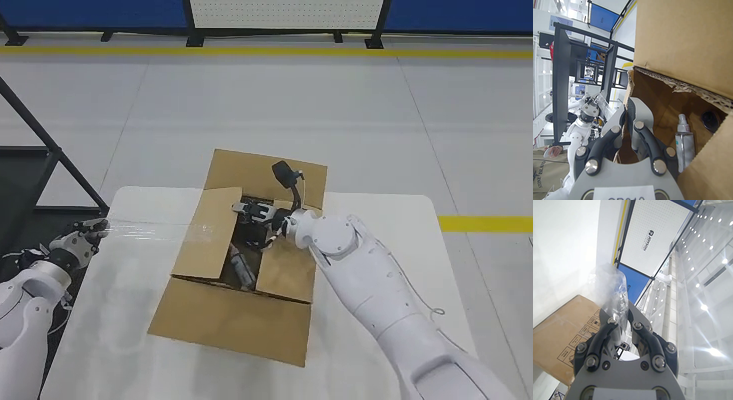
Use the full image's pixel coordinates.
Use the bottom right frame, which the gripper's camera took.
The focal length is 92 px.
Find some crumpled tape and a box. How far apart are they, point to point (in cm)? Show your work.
Crumpled tape: pixel (615, 299), depth ~ 10.9 cm
Box: pixel (558, 334), depth ~ 24.3 cm
Gap in the image plane ~ 19.7 cm
Depth gap = 24.3 - 10.9 = 13.4 cm
Straight-line distance = sqrt(gap in the image plane**2 + depth gap**2) = sqrt(19.7**2 + 13.4**2) = 23.8 cm
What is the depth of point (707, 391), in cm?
300.4
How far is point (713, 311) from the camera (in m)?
4.00
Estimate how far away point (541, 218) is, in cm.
13.9
